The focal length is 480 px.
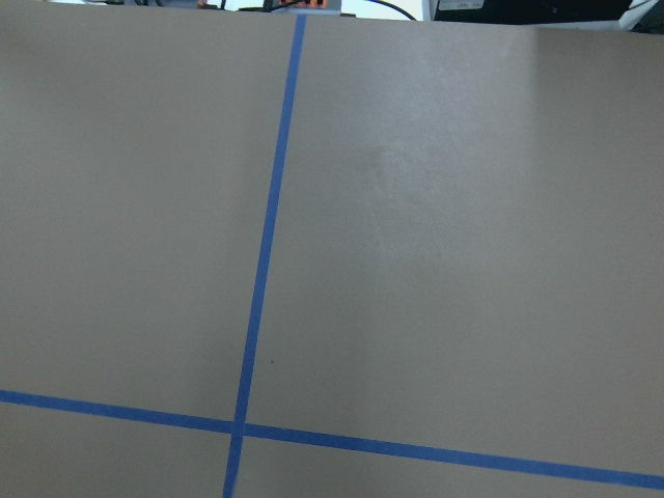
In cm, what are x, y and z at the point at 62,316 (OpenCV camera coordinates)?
(-24.7, 6.4, 43.8)

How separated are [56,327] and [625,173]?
1.752ft

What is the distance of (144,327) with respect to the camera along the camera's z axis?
0.43 m

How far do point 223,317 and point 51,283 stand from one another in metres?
0.17

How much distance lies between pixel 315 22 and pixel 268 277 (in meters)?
0.27

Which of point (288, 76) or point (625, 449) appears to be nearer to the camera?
point (625, 449)

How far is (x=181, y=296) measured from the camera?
1.424ft

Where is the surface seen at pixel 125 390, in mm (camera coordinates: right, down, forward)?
(-181, 125, 417)

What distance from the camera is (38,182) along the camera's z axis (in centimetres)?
47.2

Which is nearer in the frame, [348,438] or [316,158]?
[348,438]

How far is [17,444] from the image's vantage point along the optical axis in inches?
16.26

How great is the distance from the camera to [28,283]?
1.469 ft

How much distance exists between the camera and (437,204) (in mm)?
437

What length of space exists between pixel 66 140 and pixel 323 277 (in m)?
0.30

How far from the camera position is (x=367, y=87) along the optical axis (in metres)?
0.47

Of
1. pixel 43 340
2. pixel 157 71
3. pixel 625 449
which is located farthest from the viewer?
pixel 157 71

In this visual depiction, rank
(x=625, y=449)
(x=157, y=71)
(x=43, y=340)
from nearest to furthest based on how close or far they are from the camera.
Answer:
(x=625, y=449)
(x=43, y=340)
(x=157, y=71)

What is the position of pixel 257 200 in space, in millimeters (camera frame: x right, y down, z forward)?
(-70, -44, 451)

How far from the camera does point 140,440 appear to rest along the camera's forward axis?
16.01 inches

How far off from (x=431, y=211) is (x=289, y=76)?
19.6cm

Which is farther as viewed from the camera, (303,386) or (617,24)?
(617,24)

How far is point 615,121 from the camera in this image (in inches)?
17.41

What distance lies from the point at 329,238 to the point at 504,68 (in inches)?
9.37
